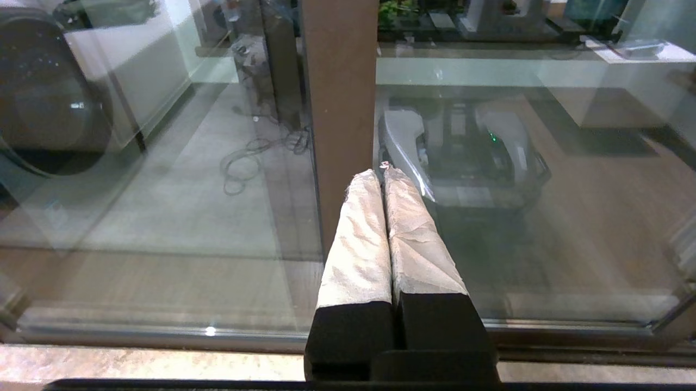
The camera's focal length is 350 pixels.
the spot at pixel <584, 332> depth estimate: 740 millimetres.
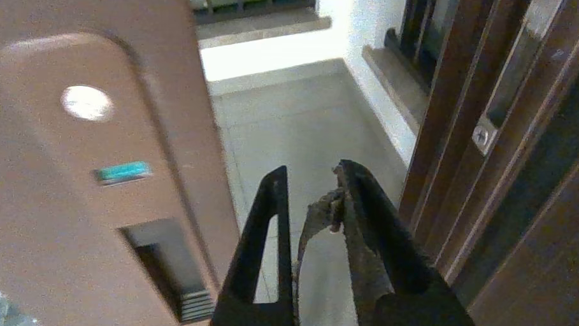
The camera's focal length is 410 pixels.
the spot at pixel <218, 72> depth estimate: 1799 millimetres.
